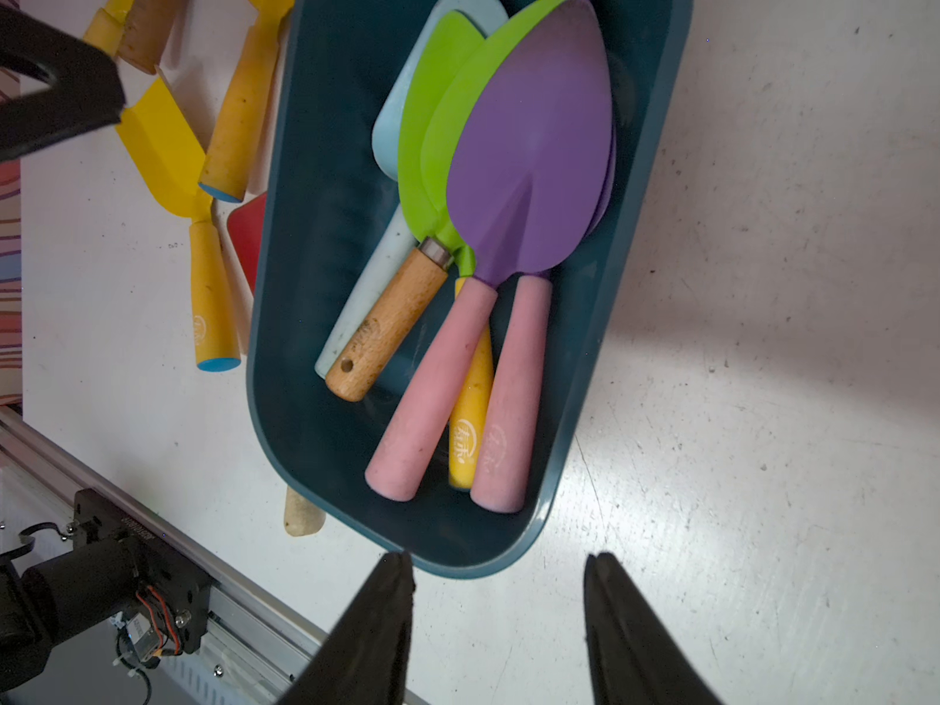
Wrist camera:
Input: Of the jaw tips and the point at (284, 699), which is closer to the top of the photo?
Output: the jaw tips
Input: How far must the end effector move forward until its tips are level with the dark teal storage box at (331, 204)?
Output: 0.157 m
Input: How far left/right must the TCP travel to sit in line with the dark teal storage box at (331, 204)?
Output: 0.095 m to the left
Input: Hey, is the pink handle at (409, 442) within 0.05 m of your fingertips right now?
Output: no
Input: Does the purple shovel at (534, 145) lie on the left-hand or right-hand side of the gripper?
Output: right
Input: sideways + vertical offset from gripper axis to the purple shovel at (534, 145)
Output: 0.011 m to the right, 0.086 m up
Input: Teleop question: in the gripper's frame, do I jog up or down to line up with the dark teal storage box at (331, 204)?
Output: up
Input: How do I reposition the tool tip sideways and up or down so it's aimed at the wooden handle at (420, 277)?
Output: 0.044 m to the left, 0.031 m up
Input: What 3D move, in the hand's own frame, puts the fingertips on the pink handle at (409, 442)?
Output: 0.046 m to the left, 0.028 m down, 0.082 m forward
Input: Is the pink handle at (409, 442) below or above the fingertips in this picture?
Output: above
